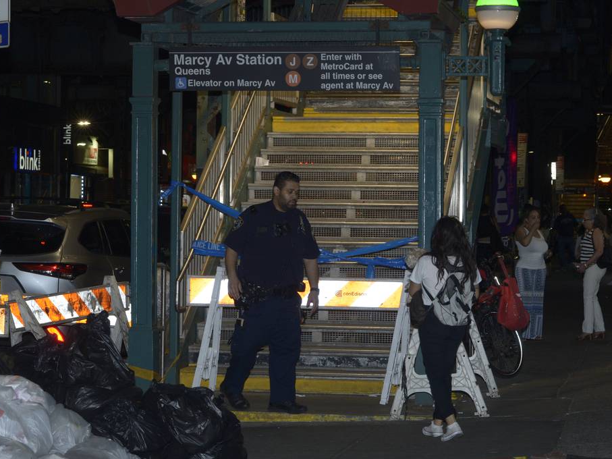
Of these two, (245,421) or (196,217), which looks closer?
(245,421)

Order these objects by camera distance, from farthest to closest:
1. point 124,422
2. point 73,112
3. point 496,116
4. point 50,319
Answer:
1. point 73,112
2. point 496,116
3. point 50,319
4. point 124,422

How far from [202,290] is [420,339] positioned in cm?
232

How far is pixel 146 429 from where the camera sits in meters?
6.63

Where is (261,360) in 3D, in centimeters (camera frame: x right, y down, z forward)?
(-44, 129, 1014)

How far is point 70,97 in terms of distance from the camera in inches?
1186

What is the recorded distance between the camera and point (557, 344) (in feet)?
42.7

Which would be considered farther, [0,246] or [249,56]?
[0,246]

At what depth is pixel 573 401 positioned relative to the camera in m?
9.01

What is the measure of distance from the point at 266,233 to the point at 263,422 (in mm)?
1560

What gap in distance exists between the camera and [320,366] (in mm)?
9890

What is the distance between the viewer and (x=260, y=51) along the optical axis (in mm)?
8910

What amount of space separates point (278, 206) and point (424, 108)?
5.08ft

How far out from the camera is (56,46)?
1974cm

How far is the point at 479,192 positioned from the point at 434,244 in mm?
4871

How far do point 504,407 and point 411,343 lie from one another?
4.03 feet

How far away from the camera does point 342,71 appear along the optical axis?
8787 mm

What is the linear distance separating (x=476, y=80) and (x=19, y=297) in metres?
6.51

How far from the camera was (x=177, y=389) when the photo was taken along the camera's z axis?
22.6 ft

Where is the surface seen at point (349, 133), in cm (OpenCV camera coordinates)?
(56, -122, 1316)

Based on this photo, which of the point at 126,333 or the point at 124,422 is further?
the point at 126,333

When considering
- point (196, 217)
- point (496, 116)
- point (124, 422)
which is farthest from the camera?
point (496, 116)

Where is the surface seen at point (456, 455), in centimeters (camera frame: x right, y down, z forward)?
(105, 158, 718)
